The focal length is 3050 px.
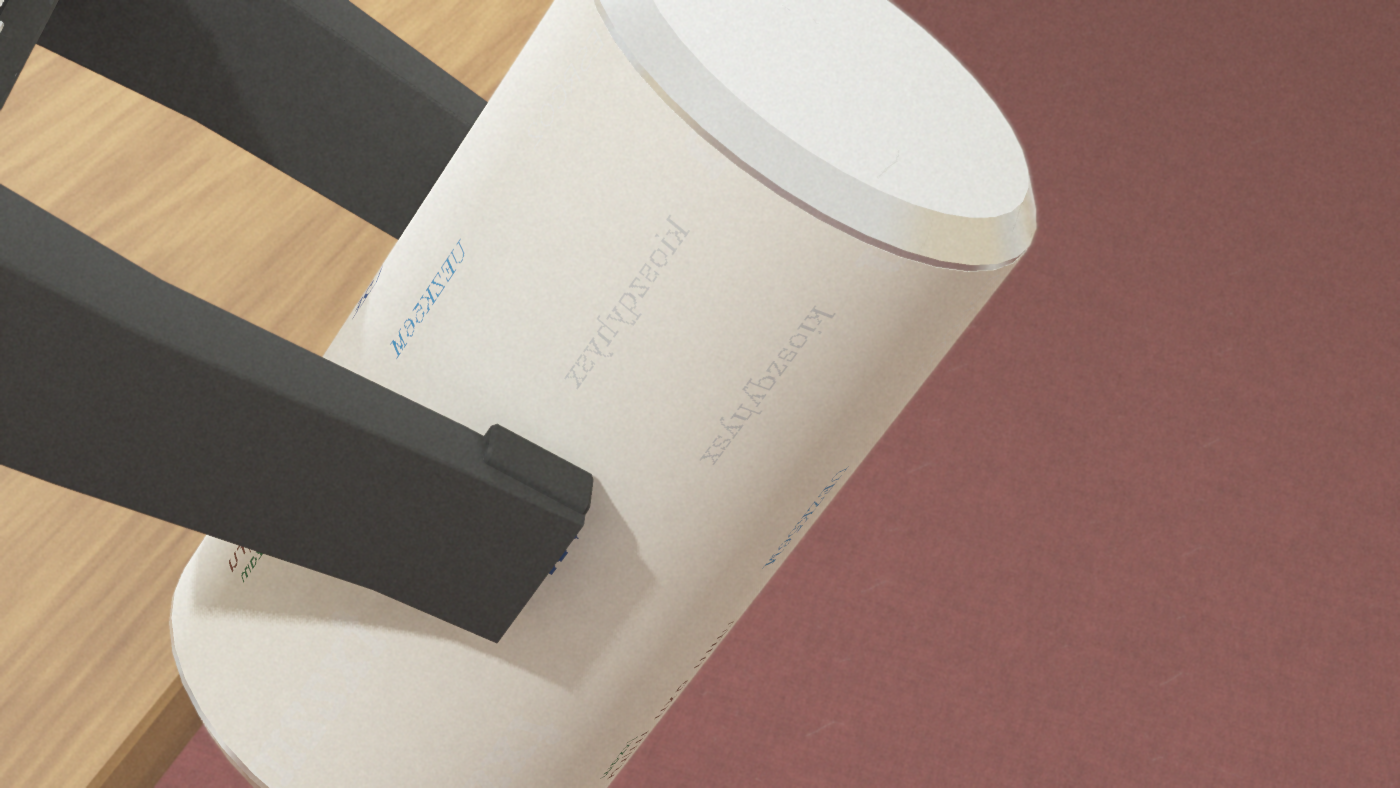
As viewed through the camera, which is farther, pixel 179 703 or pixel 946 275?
pixel 179 703

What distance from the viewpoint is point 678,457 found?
1.218ft

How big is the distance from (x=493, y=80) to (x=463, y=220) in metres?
0.871

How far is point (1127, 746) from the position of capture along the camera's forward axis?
2.218 metres

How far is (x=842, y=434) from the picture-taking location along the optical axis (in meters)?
0.378

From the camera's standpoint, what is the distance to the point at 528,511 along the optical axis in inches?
14.29

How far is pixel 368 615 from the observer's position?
38.9 cm

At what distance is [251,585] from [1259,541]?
225.8cm

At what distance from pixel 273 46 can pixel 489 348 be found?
7.5 centimetres

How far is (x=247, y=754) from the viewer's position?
15.90 inches

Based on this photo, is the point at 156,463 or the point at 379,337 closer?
the point at 156,463

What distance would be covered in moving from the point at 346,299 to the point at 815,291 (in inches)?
26.28

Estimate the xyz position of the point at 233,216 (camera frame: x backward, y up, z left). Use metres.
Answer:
(-1.054, 0.061, 0.161)

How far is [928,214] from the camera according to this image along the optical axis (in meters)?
0.360

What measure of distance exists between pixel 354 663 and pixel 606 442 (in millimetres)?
49

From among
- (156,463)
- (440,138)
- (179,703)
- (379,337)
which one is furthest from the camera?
(179,703)

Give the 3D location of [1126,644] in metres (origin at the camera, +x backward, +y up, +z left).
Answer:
(-2.364, -0.194, -0.330)

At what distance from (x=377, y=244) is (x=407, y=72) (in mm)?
638

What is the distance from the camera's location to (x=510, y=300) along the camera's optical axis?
37.0 cm

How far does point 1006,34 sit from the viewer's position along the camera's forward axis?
3.779 metres

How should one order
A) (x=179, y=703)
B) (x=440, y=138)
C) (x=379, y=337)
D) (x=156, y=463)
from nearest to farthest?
(x=156, y=463), (x=379, y=337), (x=440, y=138), (x=179, y=703)

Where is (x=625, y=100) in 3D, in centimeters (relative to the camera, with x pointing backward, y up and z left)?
(-35.7, 3.4, 0.9)

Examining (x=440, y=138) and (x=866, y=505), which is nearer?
(x=440, y=138)
